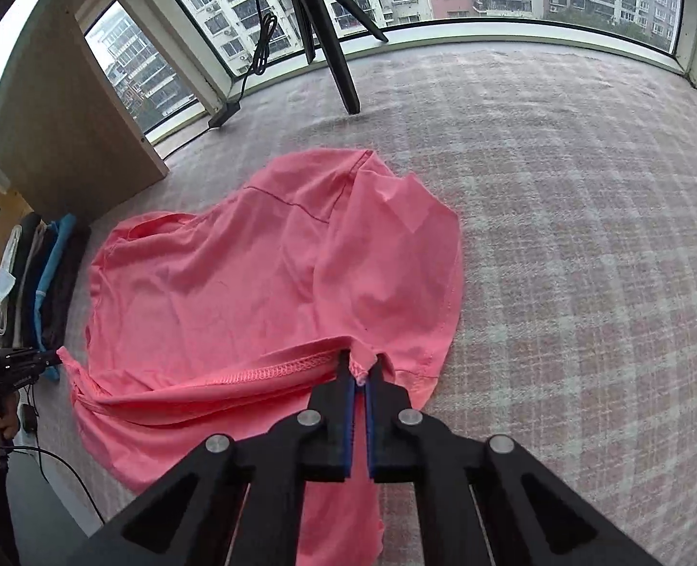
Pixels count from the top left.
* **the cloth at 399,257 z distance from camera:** 183 mm.
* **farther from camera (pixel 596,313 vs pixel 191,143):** Pixel 191,143.
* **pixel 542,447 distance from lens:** 128 mm.
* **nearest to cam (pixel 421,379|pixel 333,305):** Pixel 421,379.
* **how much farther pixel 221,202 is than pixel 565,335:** 129 mm.
